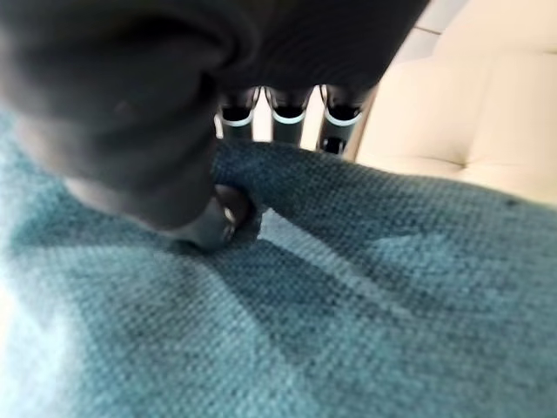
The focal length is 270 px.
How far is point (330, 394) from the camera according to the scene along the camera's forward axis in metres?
0.073

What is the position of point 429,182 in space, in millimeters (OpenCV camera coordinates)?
(55, -13, 92)

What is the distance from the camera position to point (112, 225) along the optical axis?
0.302 feet

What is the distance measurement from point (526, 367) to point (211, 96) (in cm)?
10.7

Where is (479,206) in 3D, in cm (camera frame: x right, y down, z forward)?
(7.1, -0.5, 9.1)

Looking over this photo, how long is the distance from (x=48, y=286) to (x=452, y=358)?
120 mm

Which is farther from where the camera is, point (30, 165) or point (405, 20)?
point (30, 165)

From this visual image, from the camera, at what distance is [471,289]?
82 mm

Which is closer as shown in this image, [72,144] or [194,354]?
[72,144]

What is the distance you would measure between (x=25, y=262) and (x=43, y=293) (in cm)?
1.3

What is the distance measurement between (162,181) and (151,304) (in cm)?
4.0

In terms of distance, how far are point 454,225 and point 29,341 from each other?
140 mm

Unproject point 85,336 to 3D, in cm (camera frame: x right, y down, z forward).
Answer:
(-5.0, 3.2, 7.7)

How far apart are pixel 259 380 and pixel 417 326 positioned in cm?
4.7

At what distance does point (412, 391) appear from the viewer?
0.237 feet

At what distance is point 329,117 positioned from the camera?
10.6 centimetres

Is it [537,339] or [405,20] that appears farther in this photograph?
[537,339]

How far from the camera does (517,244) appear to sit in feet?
0.284

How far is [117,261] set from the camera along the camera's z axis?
88 millimetres

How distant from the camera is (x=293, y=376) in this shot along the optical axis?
75mm

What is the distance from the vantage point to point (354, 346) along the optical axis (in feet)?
0.255
